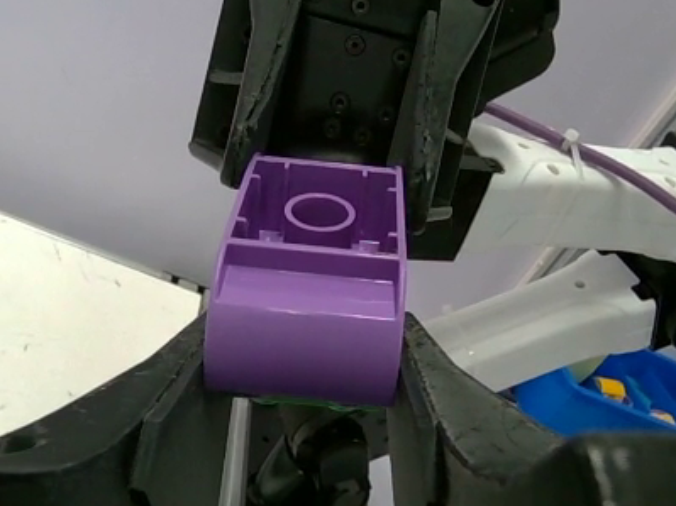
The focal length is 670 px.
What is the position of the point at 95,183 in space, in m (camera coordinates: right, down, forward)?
(-0.247, -0.071, 0.675)

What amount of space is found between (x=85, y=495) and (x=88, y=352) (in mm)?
522

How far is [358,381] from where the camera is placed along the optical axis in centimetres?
10.8

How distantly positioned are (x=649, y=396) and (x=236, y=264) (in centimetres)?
97.2

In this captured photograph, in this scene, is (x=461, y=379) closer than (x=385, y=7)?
Yes

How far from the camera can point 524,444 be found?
74mm

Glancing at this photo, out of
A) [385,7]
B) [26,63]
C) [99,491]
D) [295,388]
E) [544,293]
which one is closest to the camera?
[99,491]

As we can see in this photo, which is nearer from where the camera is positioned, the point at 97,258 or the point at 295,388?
the point at 295,388

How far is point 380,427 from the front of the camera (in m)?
0.443

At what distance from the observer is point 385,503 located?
0.581 meters

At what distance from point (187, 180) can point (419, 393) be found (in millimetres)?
617

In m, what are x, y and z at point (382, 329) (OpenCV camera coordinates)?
(0.007, 0.012, 0.105)

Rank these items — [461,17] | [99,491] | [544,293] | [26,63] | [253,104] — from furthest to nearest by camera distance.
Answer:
[26,63], [544,293], [461,17], [253,104], [99,491]

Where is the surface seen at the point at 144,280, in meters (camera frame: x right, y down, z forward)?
(-0.192, 0.027, 0.659)

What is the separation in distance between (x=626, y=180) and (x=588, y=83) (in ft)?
1.040

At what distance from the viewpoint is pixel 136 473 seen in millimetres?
78

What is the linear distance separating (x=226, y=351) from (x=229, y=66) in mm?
109

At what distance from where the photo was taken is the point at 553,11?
0.286 m

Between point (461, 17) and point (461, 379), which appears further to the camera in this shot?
point (461, 17)

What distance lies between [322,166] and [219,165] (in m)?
0.057

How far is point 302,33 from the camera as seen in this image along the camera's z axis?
0.673 feet

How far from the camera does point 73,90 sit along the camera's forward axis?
0.625 meters

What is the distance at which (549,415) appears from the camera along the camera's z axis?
0.748 m
